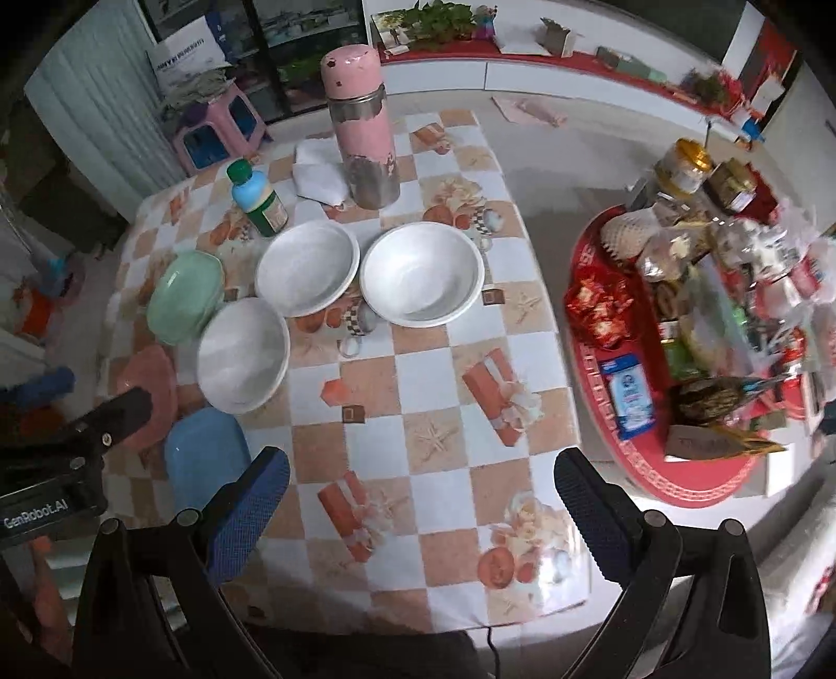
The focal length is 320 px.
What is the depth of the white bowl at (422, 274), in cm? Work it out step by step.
Physical span ≈ 12.9 cm
Edges: (360, 274), (484, 274)
Span in pixels = 484 − 360 = 124 px
Depth = focal length × physical span / span in pixels = 320 × 12.9 / 124 = 33.3 cm
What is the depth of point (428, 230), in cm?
34.5
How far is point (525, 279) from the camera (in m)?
0.359
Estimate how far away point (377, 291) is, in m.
0.341
